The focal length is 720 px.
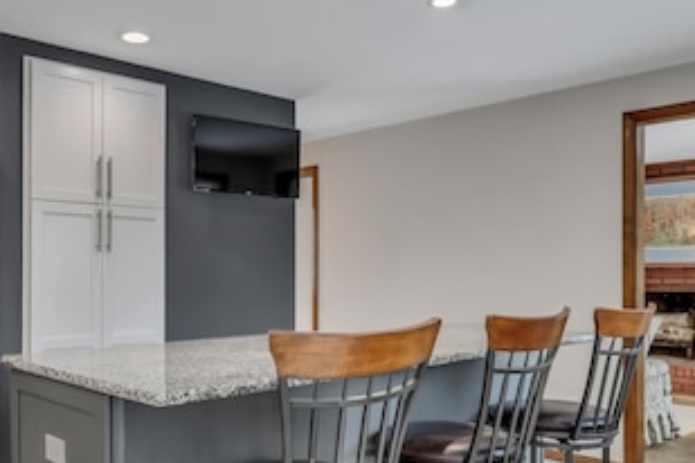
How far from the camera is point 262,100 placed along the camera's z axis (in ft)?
15.8

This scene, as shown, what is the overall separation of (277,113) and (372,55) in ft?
3.49

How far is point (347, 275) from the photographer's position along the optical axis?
6270mm

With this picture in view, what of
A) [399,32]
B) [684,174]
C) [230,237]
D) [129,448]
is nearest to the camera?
[129,448]

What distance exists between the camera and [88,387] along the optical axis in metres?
1.73

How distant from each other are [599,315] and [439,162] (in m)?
2.99

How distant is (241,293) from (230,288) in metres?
0.09

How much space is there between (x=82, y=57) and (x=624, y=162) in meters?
3.21

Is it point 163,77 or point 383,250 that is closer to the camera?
point 163,77

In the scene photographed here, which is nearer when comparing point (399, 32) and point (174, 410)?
point (174, 410)

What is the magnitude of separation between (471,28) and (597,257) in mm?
1795

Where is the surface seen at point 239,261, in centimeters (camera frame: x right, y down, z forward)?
(-70, 20, 459)

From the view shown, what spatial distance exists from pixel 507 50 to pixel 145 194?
211 cm

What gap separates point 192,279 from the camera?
14.1 ft

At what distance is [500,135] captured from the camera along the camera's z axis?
5.25 meters

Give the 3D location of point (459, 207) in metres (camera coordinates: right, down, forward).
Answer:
(0.81, -0.16, 5.46)

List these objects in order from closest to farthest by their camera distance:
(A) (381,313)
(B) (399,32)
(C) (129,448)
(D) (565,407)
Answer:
(C) (129,448)
(D) (565,407)
(B) (399,32)
(A) (381,313)

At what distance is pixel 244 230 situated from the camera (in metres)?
4.62

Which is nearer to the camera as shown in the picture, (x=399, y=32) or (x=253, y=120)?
(x=399, y=32)

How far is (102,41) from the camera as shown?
367cm

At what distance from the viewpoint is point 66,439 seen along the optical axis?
73.2 inches

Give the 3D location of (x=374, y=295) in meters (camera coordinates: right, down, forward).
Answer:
(0.21, 0.55, 6.03)

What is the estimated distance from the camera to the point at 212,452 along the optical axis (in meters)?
1.96
